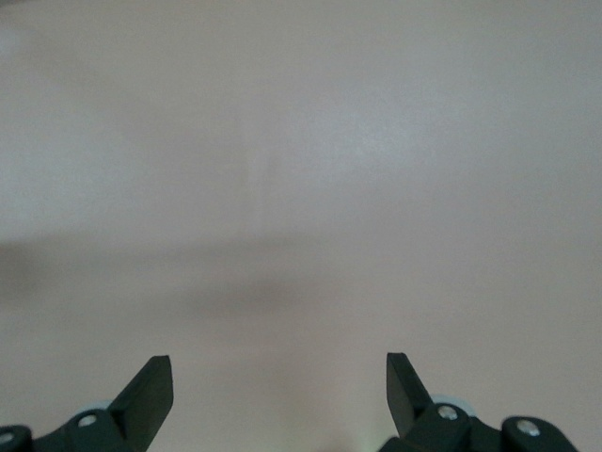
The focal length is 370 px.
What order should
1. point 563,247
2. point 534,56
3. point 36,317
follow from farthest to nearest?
point 36,317 > point 563,247 > point 534,56

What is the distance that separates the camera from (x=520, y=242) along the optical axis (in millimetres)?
653

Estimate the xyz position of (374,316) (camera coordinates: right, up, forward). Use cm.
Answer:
(13.4, -16.7, 68.0)

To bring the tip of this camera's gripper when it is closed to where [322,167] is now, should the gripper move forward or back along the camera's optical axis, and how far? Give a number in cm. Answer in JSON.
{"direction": "forward", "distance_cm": 48.2}

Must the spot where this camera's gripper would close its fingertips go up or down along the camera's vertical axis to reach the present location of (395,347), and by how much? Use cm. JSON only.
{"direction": "down", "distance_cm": 16.6}

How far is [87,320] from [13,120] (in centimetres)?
39.1

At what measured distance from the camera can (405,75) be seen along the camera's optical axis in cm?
62.0

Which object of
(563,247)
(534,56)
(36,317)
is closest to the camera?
(534,56)

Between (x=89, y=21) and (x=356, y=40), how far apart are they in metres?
0.460

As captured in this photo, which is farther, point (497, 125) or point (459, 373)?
point (459, 373)

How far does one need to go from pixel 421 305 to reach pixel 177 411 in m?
0.523

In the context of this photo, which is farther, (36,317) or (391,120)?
(36,317)

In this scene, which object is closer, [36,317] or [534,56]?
[534,56]

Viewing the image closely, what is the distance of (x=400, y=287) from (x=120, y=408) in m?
0.608

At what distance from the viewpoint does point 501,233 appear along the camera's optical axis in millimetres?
652

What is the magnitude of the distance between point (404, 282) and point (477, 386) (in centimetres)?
25.2

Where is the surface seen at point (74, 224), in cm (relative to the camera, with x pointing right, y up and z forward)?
(-42.7, 0.5, 67.4)

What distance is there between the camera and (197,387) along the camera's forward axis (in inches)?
28.00

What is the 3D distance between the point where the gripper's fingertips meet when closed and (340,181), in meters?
0.511

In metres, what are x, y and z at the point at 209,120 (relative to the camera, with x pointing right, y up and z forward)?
(-0.166, 0.189, 0.641)

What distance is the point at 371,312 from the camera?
2.230 feet

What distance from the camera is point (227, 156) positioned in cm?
64.8

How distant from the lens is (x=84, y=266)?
684 mm

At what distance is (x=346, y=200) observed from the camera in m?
0.653

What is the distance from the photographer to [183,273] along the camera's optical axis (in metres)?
0.680

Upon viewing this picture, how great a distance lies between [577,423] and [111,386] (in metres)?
0.912

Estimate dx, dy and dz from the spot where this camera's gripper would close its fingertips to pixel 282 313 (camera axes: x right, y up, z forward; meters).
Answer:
(-0.028, -0.101, 0.522)
